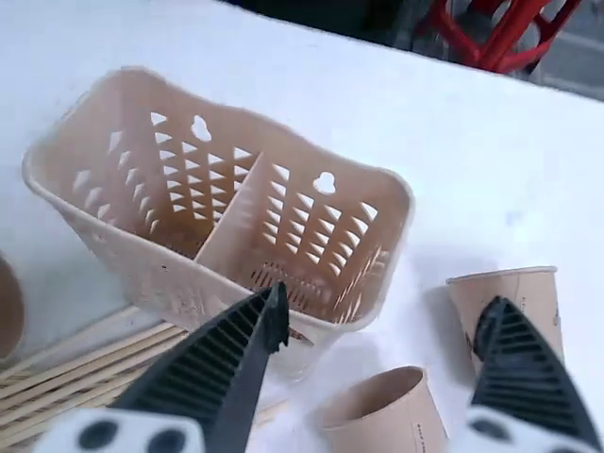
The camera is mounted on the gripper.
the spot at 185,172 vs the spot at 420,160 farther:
The spot at 420,160
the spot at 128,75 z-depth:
214 millimeters
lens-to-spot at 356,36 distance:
753 millimeters
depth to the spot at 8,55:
367 millimeters
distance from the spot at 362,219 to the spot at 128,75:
144 millimeters
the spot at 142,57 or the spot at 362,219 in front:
The spot at 362,219
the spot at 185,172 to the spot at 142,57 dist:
175 millimeters
